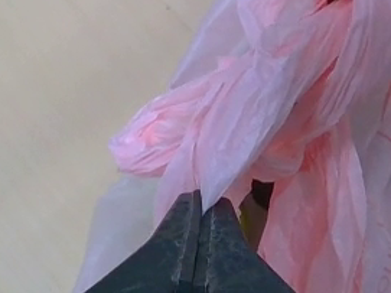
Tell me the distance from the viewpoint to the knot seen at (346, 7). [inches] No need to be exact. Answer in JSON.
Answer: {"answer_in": 6}
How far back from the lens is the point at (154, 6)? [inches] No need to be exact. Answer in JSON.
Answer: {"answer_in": 15}
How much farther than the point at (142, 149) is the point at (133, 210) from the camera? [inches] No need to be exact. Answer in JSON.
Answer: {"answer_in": 8}
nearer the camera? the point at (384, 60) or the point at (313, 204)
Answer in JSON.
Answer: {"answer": "point at (384, 60)"}
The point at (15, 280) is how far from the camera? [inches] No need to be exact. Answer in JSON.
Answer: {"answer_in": 14}
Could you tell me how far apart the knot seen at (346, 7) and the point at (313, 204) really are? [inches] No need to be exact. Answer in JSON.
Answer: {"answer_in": 2}
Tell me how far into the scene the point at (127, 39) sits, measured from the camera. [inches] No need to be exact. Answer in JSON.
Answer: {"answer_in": 15}
